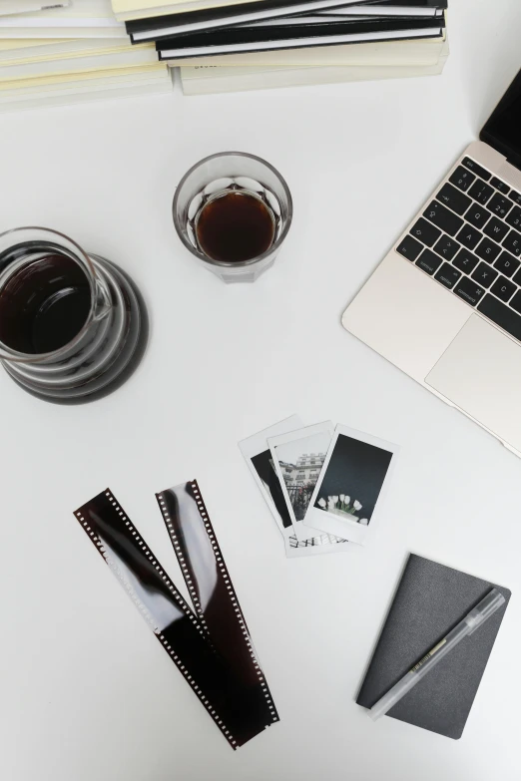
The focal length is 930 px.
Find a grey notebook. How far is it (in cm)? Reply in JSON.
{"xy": [420, 633], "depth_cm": 73.6}
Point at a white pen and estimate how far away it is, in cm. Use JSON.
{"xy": [439, 651], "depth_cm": 73.1}
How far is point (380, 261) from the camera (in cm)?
74.1
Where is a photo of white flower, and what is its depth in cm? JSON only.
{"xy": [352, 479], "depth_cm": 73.6}
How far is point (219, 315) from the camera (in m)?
0.740
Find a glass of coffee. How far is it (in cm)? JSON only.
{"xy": [233, 214], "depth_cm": 73.3}
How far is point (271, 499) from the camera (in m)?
0.734
